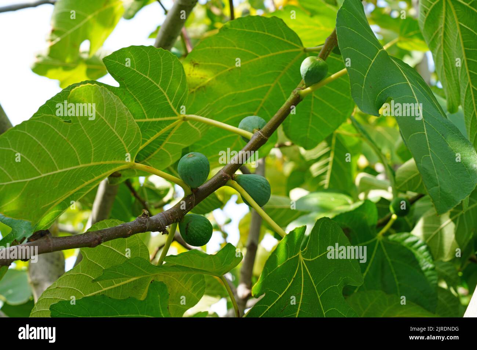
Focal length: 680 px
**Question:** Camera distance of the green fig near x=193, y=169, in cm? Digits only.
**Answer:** 56.2

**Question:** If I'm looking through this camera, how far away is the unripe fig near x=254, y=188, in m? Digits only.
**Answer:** 0.590

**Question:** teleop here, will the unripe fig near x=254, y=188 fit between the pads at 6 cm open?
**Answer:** Yep

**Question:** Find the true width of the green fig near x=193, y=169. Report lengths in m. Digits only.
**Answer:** 0.027

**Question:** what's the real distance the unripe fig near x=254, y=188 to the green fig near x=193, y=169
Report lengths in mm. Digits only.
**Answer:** 60

